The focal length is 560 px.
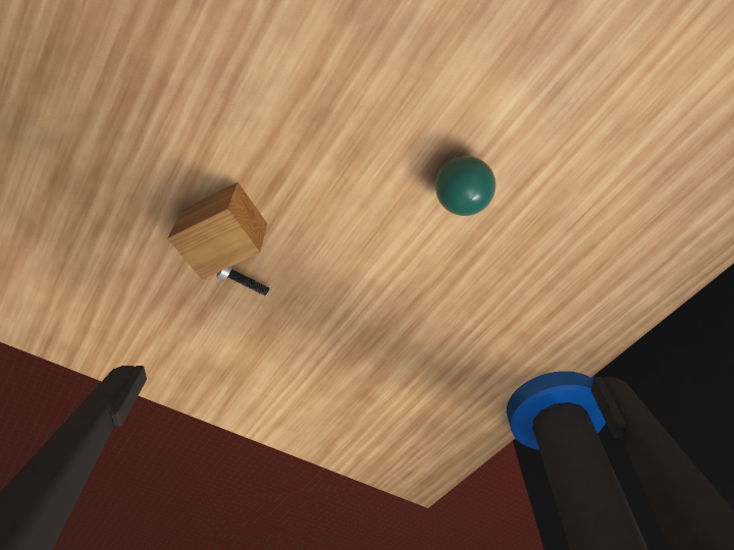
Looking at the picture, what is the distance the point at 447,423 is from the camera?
0.541 metres

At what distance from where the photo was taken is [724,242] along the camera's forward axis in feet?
1.406

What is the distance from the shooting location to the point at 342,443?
0.554 m

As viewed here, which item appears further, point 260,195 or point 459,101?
point 260,195

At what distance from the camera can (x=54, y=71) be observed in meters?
0.344

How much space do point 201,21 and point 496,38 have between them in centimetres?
17.7

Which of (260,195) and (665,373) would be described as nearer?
(260,195)

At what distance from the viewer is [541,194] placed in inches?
15.78

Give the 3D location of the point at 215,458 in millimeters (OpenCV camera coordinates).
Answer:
(-481, 585, 1780)

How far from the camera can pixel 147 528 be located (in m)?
1.993

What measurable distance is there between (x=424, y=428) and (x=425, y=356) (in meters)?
0.095

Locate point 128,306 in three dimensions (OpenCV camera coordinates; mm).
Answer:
(-191, 25, 450)

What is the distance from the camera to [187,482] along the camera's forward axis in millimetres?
1846

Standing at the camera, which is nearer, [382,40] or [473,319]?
[382,40]

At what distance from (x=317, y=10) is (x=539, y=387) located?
35.6 cm

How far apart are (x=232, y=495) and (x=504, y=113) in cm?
183.1

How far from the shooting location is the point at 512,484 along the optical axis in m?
1.896
